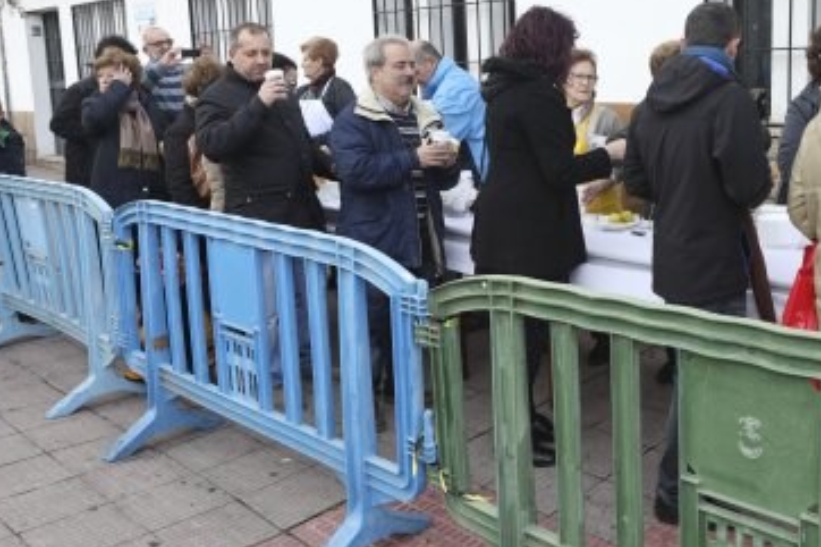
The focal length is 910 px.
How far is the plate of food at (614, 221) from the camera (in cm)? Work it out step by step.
Opposite edges: (594, 224), (639, 219)
True span ≈ 18.6 cm
Span in the image = √((639 - 594)² + (224 - 219)²) = 45 px
Depth = focal length · true span / span in the image = 910 · 18.6 / 45 = 376.1 cm
